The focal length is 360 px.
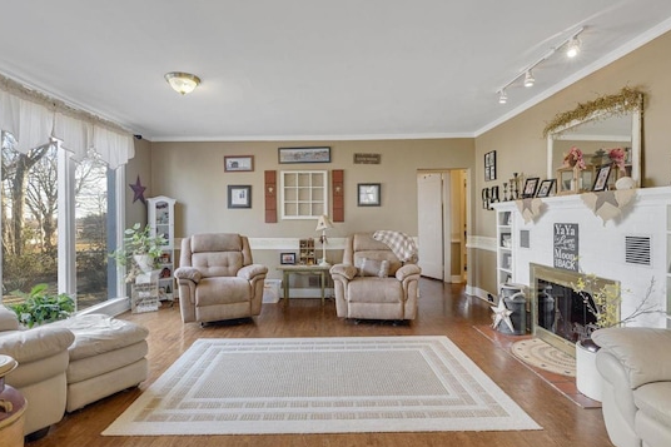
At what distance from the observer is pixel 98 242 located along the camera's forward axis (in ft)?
14.2

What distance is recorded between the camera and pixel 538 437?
6.69 ft

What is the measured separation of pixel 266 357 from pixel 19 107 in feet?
9.70

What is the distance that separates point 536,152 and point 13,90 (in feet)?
16.2

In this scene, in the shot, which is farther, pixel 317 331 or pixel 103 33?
pixel 317 331

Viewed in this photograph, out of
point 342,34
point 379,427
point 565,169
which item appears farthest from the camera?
point 565,169

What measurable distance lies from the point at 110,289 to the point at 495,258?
5.04 m

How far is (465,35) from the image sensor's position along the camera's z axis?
2591 mm

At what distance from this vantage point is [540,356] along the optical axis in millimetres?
3156

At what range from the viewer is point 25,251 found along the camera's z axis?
3.26m

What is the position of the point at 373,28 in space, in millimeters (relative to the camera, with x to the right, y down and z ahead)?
(254, -1317, 2467)

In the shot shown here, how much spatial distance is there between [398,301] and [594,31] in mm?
2828

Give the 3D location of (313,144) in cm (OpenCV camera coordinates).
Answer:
(-34, -120, 551)

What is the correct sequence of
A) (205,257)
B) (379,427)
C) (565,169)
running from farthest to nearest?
(205,257), (565,169), (379,427)

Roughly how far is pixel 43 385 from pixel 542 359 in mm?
3556

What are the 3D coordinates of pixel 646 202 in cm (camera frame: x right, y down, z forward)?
(213, -15, 256)

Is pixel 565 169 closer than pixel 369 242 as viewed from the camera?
Yes

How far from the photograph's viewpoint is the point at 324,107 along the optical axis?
414 centimetres

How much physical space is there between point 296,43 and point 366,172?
305 cm

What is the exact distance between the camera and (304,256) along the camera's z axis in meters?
5.34

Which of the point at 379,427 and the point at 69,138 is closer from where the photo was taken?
the point at 379,427

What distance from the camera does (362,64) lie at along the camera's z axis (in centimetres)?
302

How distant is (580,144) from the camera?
3.29 meters
